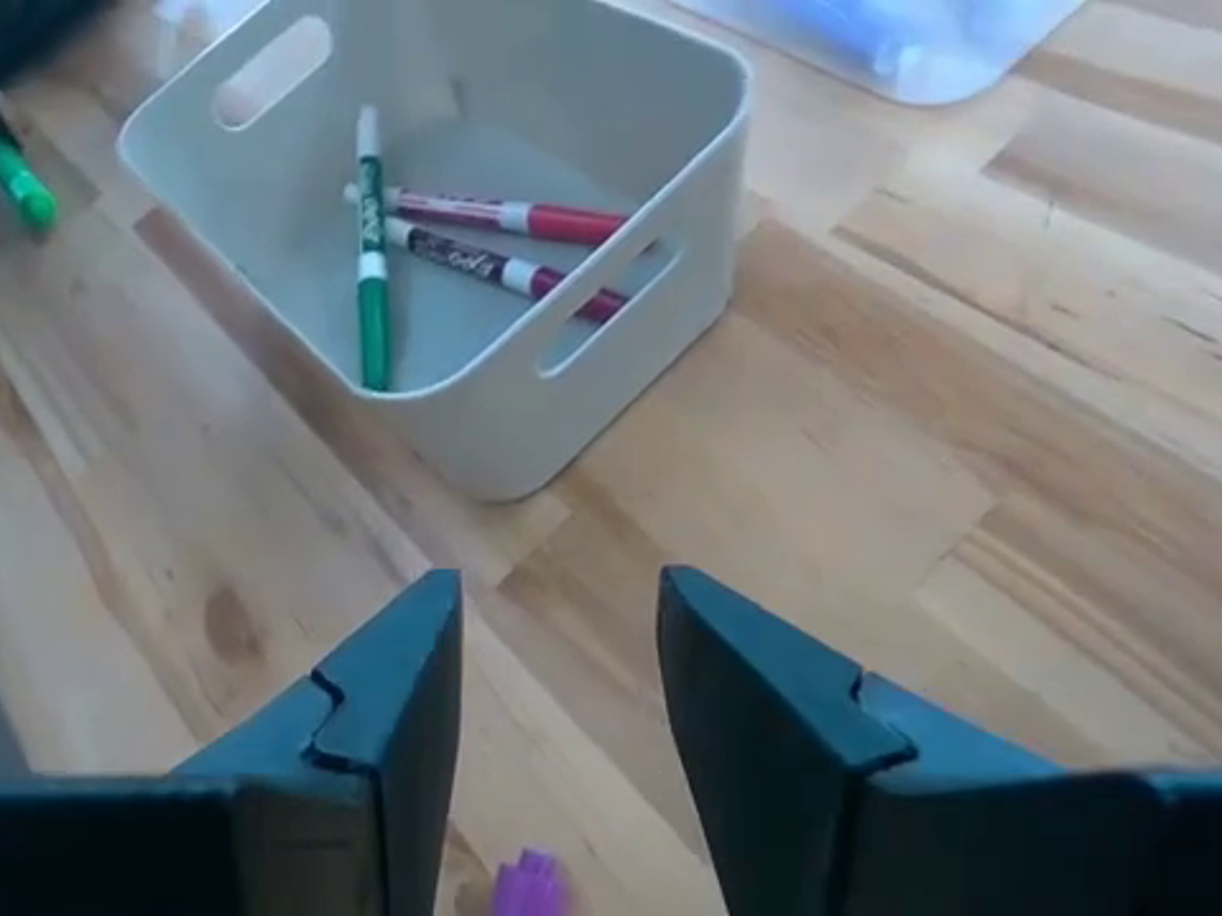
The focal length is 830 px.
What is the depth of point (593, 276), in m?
0.209
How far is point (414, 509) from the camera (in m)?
0.283
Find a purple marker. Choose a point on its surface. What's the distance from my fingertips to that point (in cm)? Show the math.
Where the fingertips would meet: pixel (570, 599), depth ≈ 10.9 cm
Purple marker: pixel (529, 881), depth ≈ 20.7 cm
Forward = object depth - fingertip depth = 20.7 - 10.9 = 9.8 cm
Right of the fingertips ≈ -0.1 cm
Down from the fingertips ≈ 8.8 cm
Total distance = √(forward² + right² + down²) = √(9.8² + (-0.1)² + 8.8²) = 13.2 cm
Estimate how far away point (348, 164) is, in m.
0.360
